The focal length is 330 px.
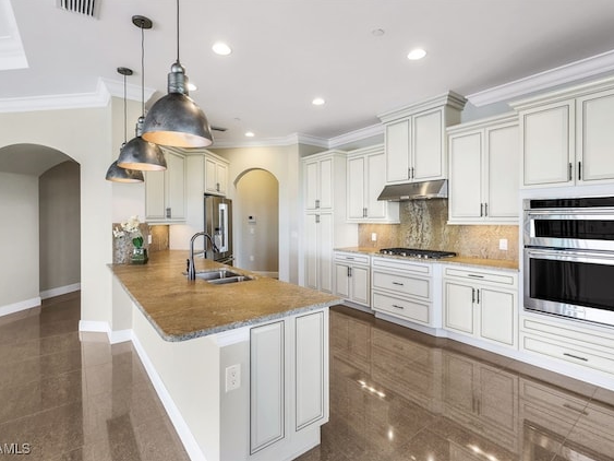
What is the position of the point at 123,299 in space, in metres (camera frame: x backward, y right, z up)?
(-3.74, -2.11, -0.80)

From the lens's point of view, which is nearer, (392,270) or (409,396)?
(409,396)

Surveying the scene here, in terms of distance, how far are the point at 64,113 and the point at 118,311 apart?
2.48 meters

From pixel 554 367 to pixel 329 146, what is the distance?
15.3ft

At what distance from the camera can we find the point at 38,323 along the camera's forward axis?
427 centimetres

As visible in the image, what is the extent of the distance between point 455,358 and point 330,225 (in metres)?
2.71

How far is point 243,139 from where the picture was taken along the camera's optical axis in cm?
595

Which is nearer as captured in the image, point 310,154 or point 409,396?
point 409,396

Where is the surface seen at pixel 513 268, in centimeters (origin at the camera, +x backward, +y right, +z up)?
(-317, 199, -36)

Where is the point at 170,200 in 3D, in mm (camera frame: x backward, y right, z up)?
(-4611, -1933, 426)

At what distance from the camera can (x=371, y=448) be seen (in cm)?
197

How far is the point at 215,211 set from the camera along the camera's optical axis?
17.8 ft

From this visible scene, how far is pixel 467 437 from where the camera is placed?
207cm

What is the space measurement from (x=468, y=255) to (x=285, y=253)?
312 cm

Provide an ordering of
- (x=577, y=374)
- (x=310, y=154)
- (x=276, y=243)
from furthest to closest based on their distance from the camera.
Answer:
(x=276, y=243) → (x=310, y=154) → (x=577, y=374)

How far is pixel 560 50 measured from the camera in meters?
2.91

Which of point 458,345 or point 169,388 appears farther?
point 458,345

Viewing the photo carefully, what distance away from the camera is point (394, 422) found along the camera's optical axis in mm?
2225

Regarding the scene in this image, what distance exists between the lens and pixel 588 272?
8.79ft

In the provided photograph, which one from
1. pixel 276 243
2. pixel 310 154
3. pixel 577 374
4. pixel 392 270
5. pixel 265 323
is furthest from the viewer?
pixel 276 243

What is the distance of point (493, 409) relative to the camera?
239 centimetres

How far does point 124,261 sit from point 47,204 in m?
3.09

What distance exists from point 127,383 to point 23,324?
2629mm
